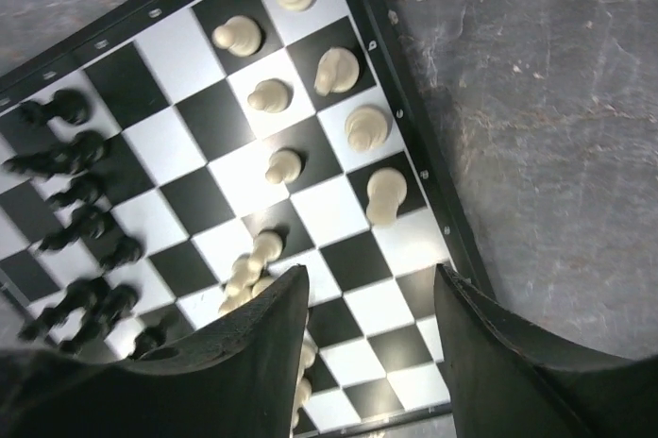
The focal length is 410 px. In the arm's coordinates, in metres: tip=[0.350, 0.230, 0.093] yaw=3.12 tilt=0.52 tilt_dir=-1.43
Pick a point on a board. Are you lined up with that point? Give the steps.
Board: pixel (190, 198)
Where the gripper would land: (380, 225)
Error right in the picture ≈ -0.102 m
Error up in the picture ≈ 0.008 m
Picture right, in the arm's axes = (cos(yaw), sin(yaw)) = (cos(3.12), sin(3.12)) = (-1.000, 0.022)
Picture up, in the arm's axes = (-sin(yaw), cos(yaw)) = (-0.022, -1.000)
Move = error right · picture right + error up · picture up = -0.102 · (-1.000, 0.022) + 0.008 · (-0.022, -1.000) = (0.102, -0.010) m
Target = tip + move = (0.350, 0.230) + (0.102, -0.010) = (0.452, 0.220) m
Length of the move = √(0.102² + (-0.010)²) = 0.102 m
Lined up (within 0.02 m)? 0.102 ≥ 0.02, so no
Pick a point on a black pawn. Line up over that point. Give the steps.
Black pawn: pixel (70, 106)
Where the gripper would land: (380, 225)
Error right in the picture ≈ -0.149 m
Error up in the picture ≈ 0.056 m
Picture right, in the arm's axes = (cos(yaw), sin(yaw)) = (cos(3.12), sin(3.12)) = (-1.000, 0.022)
Picture up, in the arm's axes = (-sin(yaw), cos(yaw)) = (-0.022, -1.000)
Move = error right · picture right + error up · picture up = -0.149 · (-1.000, 0.022) + 0.056 · (-0.022, -1.000) = (0.148, -0.059) m
Target = tip + move = (0.350, 0.230) + (0.148, -0.059) = (0.498, 0.171) m
Length of the move = √(0.148² + (-0.059)²) = 0.159 m
Lined up to begin with (within 0.02 m)? 0.159 ≥ 0.02, so no
